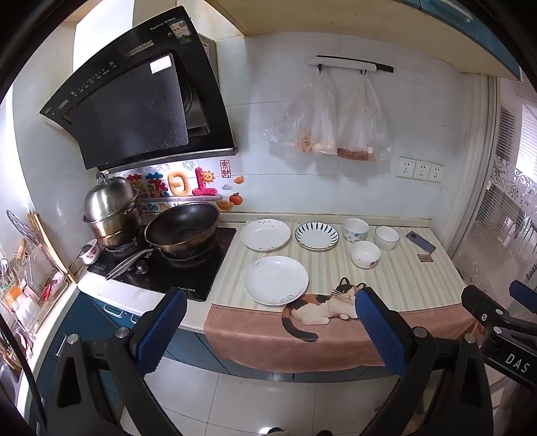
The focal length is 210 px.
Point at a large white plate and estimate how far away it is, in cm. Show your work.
Pixel: (275, 280)
Edge pixels: (242, 280), (308, 280)
Size in pixels = 308 - 242 = 66 px
Real size: about 20.8 cm
Distance = focal length * real size / size in pixels = 210 * 20.8 / 66 = 66.2 cm
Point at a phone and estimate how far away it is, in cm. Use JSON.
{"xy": [422, 242], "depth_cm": 73.9}
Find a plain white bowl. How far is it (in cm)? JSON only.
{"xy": [386, 236], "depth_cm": 75.9}
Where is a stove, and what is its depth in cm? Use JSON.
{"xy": [155, 273], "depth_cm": 69.2}
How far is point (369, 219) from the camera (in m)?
0.867
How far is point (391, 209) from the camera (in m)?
0.829
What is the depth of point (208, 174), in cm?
84.8
